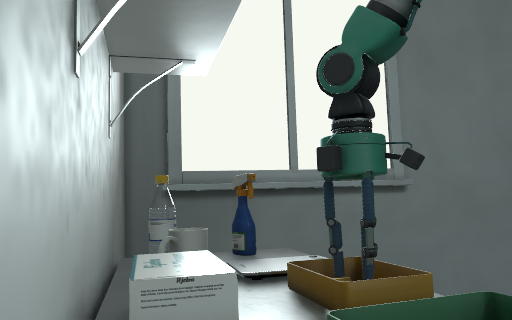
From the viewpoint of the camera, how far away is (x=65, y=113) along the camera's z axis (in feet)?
1.432

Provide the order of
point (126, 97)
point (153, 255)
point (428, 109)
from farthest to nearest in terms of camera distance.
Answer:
1. point (428, 109)
2. point (126, 97)
3. point (153, 255)

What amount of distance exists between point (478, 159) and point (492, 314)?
1.972 meters

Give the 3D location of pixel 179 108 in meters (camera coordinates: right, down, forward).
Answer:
(-0.323, -0.217, 1.779)

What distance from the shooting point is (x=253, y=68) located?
1911mm

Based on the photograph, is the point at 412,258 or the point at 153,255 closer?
the point at 153,255

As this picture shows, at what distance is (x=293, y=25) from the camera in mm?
1984

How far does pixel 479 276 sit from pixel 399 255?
0.466 meters

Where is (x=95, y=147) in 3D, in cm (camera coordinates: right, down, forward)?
(-26.8, -2.1, 70.4)

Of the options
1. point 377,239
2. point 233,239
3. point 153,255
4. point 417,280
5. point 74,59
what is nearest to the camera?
point 74,59

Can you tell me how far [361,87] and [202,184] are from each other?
3.931 ft

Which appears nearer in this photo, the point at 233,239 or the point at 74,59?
the point at 74,59

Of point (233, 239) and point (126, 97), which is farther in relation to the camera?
point (126, 97)

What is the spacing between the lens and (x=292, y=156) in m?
1.892

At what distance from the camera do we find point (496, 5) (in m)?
2.322

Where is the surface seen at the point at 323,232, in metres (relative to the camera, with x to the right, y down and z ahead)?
(0.309, 0.332, 1.931)

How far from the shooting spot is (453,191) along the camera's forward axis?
2.131 meters

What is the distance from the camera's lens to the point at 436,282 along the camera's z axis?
205.4cm

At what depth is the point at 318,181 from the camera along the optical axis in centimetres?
187.6

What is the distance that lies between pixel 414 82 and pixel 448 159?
42.7cm

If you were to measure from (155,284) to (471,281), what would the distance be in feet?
6.864

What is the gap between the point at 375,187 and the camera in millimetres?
2021

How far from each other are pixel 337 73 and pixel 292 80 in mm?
1326
